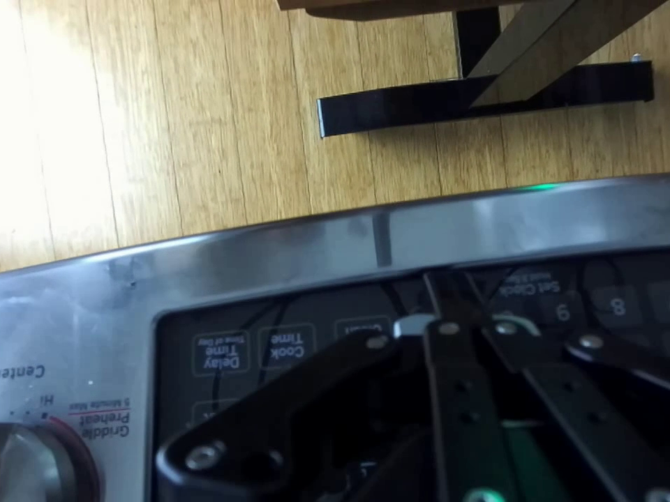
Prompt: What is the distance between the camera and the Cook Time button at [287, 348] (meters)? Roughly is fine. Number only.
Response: 0.17

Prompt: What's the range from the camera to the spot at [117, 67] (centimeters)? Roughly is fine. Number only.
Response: 109

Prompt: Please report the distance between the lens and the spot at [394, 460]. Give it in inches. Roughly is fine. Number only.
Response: 3

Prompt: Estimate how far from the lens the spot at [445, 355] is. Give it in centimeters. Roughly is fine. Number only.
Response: 11

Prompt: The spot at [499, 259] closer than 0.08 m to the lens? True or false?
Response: False

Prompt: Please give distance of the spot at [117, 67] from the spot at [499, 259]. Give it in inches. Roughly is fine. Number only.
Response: 44

